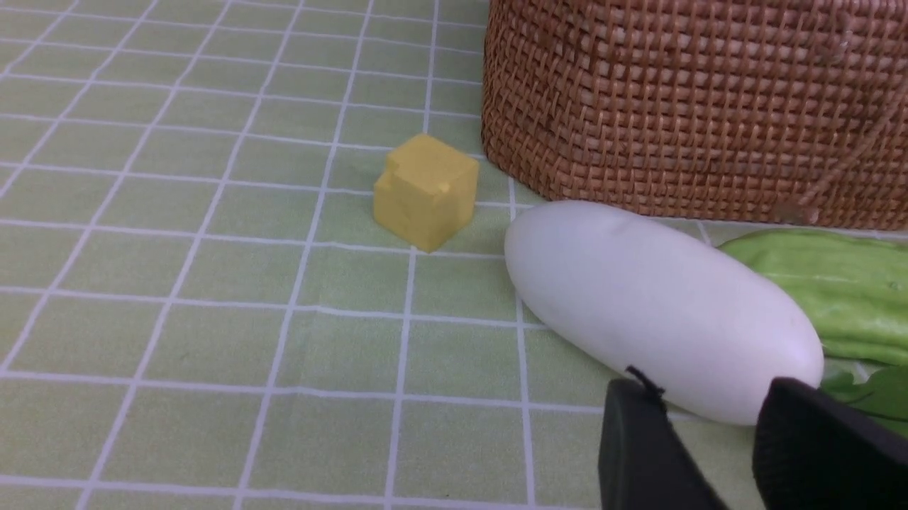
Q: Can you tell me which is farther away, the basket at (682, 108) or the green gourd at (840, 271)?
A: the basket
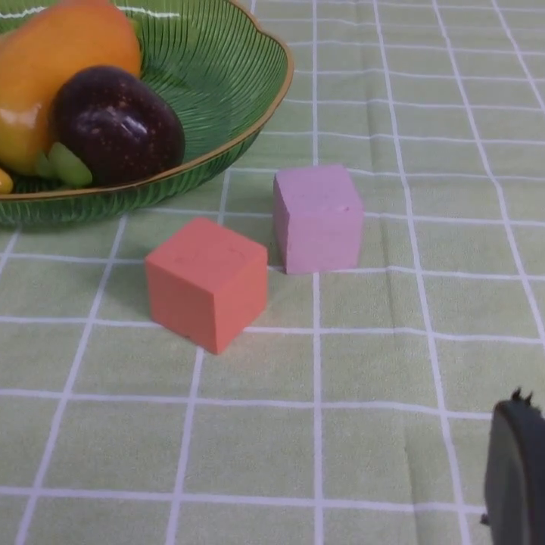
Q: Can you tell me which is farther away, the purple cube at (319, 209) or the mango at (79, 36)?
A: the mango
